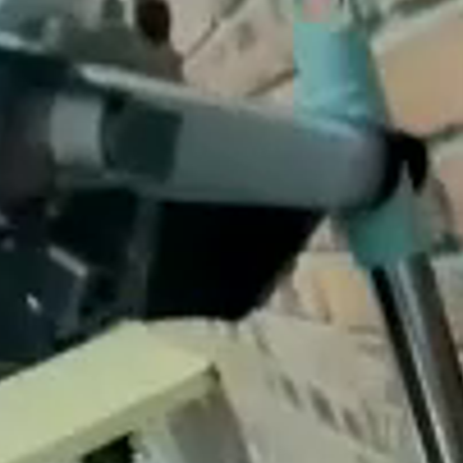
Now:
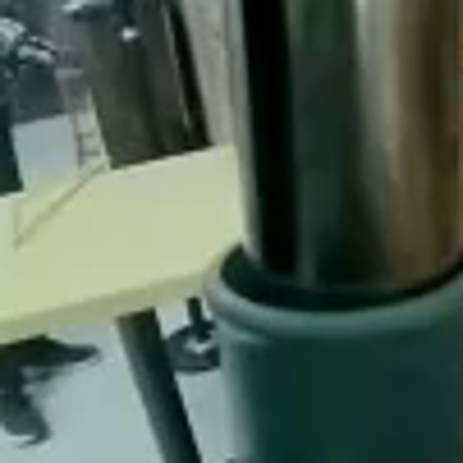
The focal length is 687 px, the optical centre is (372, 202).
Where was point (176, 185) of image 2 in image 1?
[62, 375]
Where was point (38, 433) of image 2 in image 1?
out of view
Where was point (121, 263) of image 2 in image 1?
[22, 439]
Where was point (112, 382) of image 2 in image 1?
out of view
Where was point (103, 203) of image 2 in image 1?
out of view
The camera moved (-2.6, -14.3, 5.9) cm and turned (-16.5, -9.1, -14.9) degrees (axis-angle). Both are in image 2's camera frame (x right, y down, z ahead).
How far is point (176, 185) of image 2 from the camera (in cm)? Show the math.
Same point in image 1: (62, 375)
Lens distortion: too large to triangulate
Estimated depth ≈ 124.5 cm
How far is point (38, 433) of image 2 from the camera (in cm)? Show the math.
Same point in image 1: out of view, so can't triangulate
Estimated depth ≈ 181.1 cm
